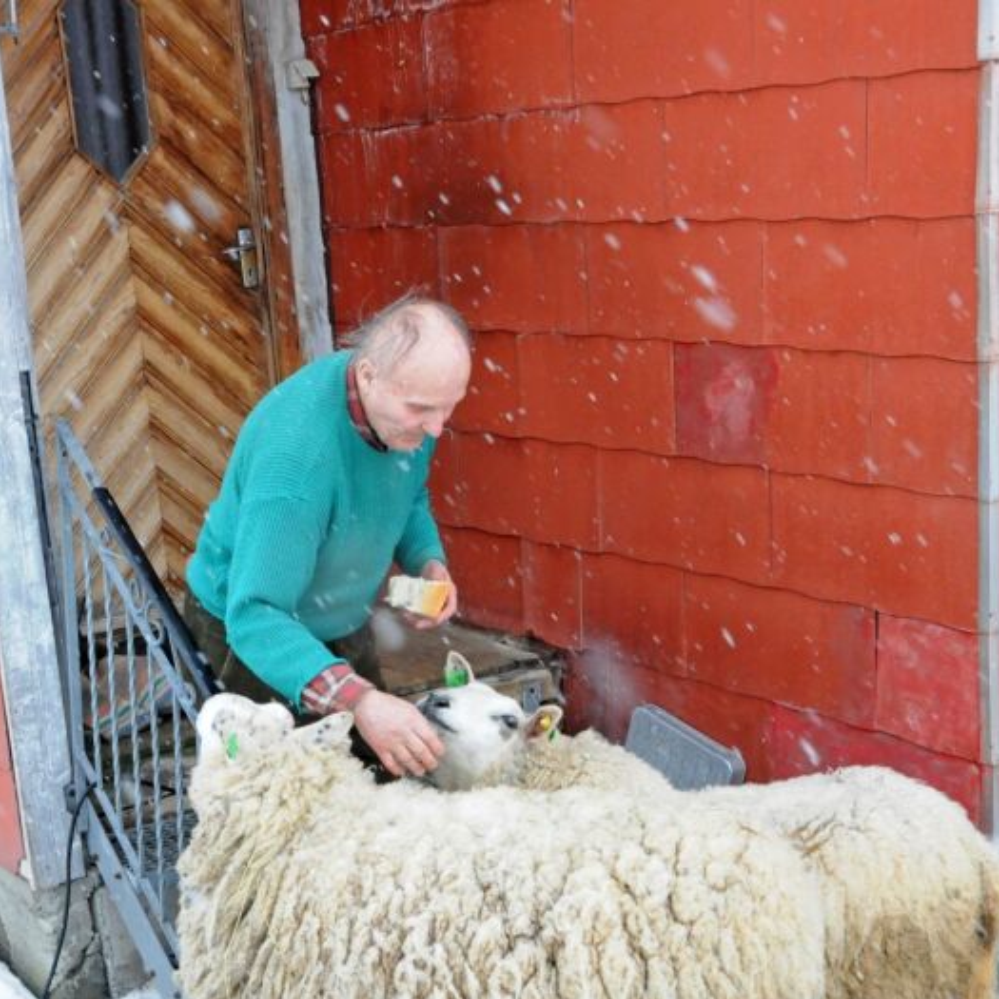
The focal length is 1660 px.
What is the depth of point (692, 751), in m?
4.633
